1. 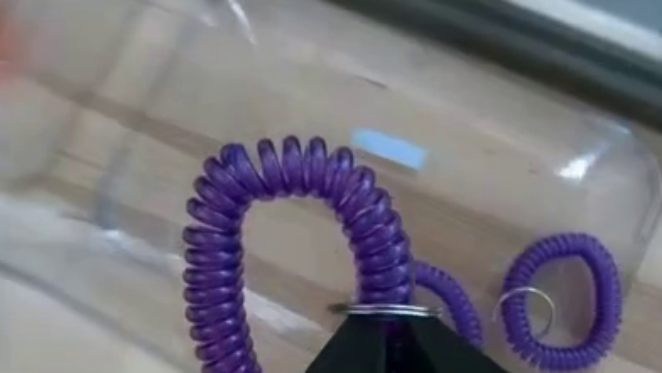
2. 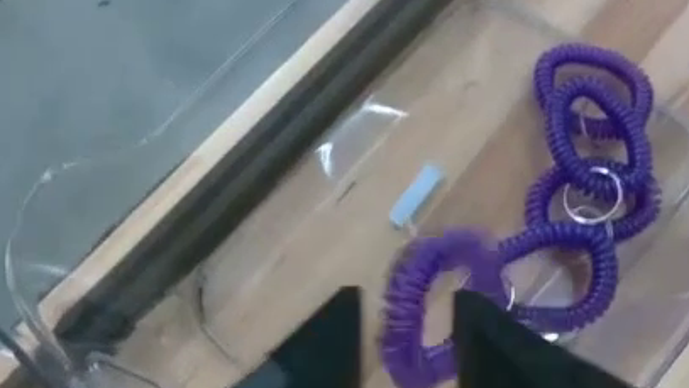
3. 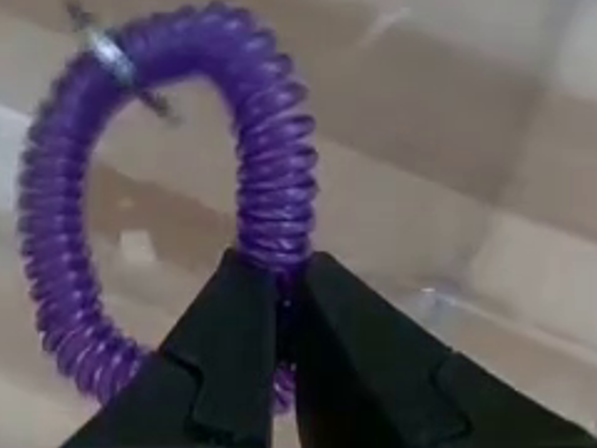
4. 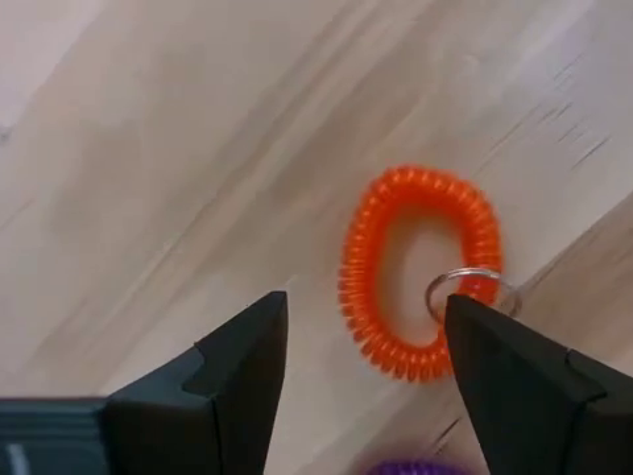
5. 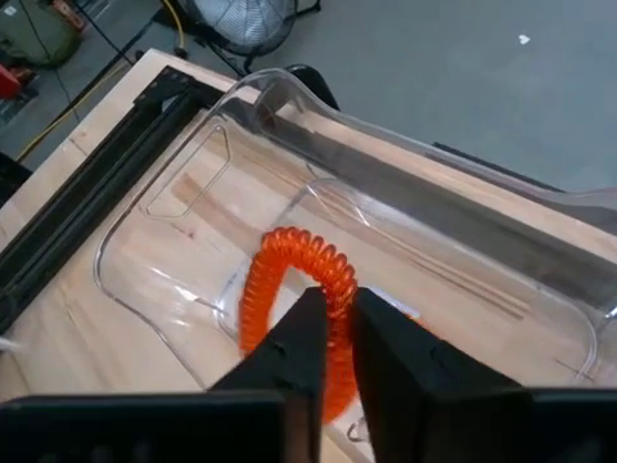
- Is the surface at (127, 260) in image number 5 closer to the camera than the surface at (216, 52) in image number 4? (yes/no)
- no
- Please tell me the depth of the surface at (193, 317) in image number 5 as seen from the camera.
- about 32.6 cm
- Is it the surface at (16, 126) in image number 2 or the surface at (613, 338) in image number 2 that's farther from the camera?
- the surface at (16, 126) in image number 2
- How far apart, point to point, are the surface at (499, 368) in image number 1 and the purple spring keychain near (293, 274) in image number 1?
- about 16.5 cm
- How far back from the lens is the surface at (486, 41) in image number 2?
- about 28.4 cm
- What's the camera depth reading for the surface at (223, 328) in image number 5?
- about 31.0 cm
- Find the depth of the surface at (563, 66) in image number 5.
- about 118.8 cm
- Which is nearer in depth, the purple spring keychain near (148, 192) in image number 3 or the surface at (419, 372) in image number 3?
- the surface at (419, 372) in image number 3
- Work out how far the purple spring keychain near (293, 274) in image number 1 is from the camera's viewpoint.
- about 23.5 cm
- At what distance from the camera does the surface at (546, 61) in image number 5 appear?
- about 121.7 cm
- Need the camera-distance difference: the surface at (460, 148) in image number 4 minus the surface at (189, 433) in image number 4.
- about 6.5 cm
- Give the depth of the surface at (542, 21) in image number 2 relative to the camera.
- about 28.5 cm
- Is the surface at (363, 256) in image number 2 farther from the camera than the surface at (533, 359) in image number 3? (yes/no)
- yes
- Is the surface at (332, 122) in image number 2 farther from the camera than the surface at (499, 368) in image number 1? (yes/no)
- yes
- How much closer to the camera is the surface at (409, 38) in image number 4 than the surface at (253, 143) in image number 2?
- 15.9 cm
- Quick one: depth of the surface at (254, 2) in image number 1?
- about 27.1 cm
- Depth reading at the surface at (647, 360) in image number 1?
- about 21.1 cm
